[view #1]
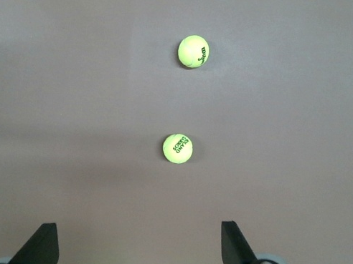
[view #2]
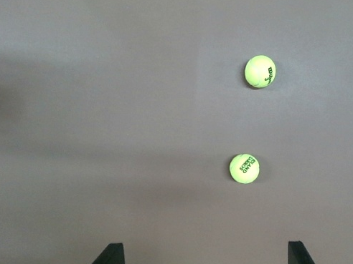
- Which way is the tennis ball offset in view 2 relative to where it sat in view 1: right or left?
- Right
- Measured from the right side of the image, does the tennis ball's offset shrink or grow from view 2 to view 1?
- Grow
